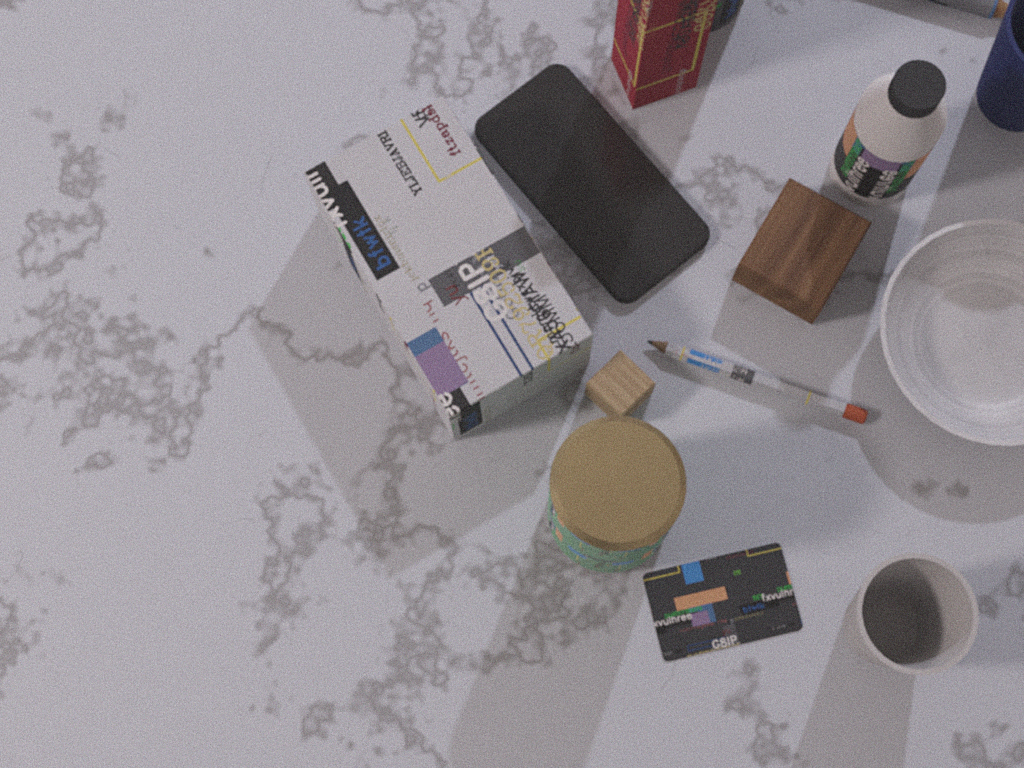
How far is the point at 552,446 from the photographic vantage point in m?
0.921

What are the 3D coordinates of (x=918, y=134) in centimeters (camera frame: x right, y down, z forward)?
(23.3, -14.3, 85.9)

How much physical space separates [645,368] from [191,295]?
290 mm

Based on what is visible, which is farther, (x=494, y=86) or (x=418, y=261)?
(x=494, y=86)

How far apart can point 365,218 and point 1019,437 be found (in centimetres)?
40.9

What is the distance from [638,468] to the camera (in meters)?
0.805

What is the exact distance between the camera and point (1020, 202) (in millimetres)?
954

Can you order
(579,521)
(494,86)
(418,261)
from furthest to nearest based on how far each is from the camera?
(494,86), (418,261), (579,521)

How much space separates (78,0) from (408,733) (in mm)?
526

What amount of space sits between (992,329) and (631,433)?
0.270 meters

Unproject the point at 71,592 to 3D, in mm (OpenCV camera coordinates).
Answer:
(-266, 126, 903)

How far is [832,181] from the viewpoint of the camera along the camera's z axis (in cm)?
95.9

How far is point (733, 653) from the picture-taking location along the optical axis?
2.919ft

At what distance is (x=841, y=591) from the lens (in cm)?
89.8

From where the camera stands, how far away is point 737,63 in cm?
98.0

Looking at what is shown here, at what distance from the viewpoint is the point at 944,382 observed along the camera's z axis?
3.028 ft

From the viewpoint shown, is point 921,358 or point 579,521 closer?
point 579,521
